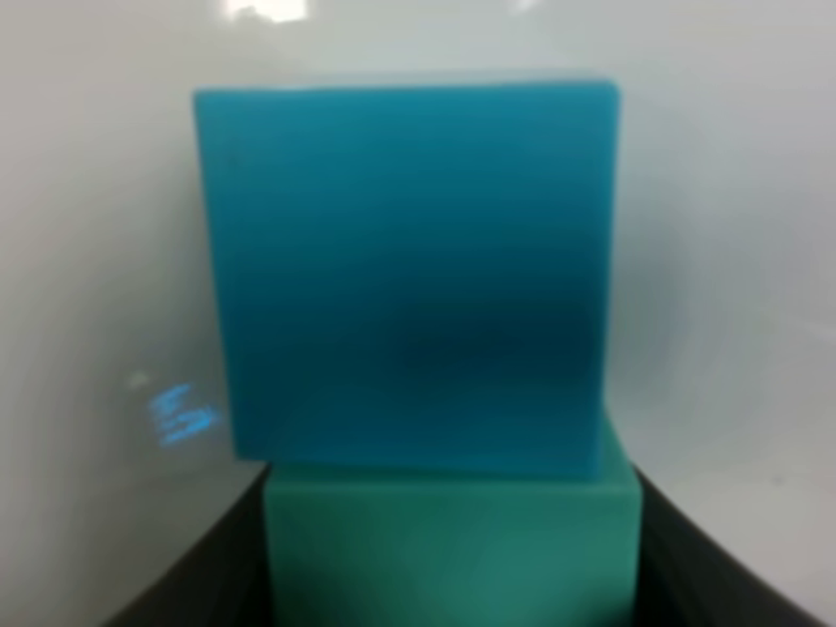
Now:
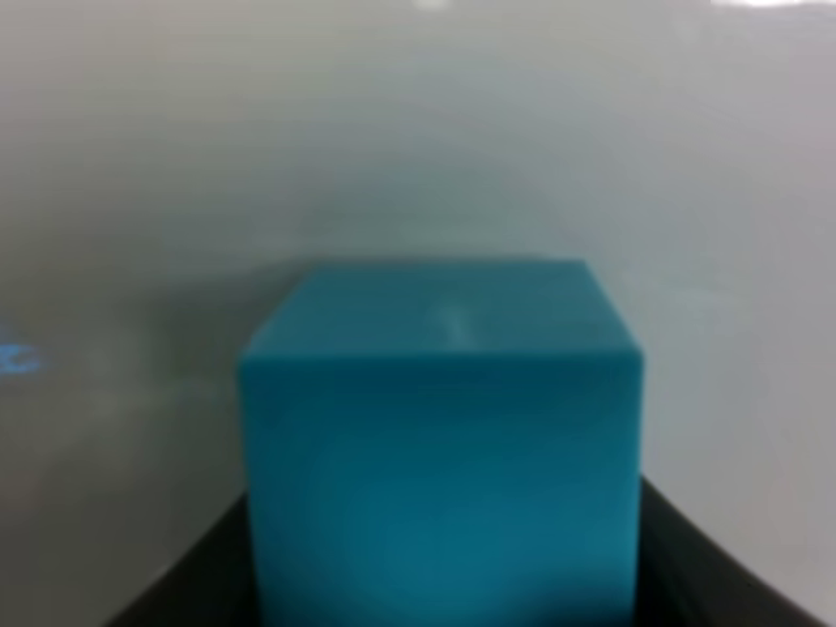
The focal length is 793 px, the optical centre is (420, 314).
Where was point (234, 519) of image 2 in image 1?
on the gripper
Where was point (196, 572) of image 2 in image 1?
on the gripper
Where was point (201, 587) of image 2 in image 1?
on the gripper
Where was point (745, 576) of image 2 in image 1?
on the gripper
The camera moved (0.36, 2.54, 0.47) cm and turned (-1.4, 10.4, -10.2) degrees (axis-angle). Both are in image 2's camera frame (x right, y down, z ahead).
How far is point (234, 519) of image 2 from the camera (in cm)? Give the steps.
Match in image 1: it moves with the camera, so can't triangulate
Estimated depth ≈ 11.4 cm
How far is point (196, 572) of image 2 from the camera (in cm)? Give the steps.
Match in image 1: it moves with the camera, so can't triangulate
Estimated depth ≈ 9.9 cm
